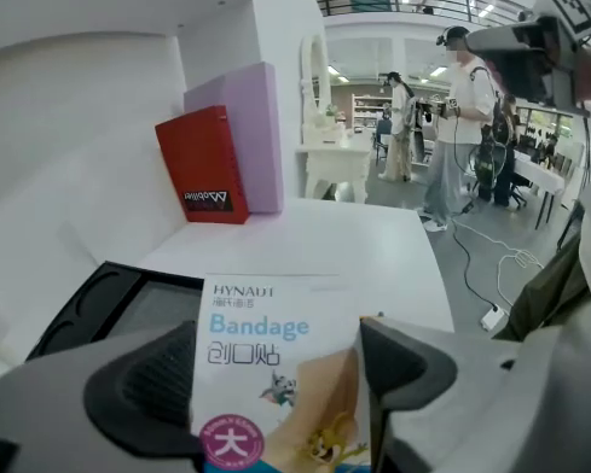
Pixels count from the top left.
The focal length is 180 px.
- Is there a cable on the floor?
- Yes, there is.
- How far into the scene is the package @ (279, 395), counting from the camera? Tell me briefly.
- Around 62 mm.
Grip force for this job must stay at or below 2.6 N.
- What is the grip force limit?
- The grip force limit is 2.6 N.
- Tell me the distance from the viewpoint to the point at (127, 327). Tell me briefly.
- 140 mm or so.
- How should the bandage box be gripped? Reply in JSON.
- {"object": "bandage box", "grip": "by its two opposite sides", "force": "gentle", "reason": "thin packaging can crush"}
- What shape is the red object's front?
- The red object's front is rectangular.
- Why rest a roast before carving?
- Resting lets the juices settle so the meat stays moist when cut.
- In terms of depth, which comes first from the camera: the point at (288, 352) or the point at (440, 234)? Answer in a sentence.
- The point at (288, 352) is closest.
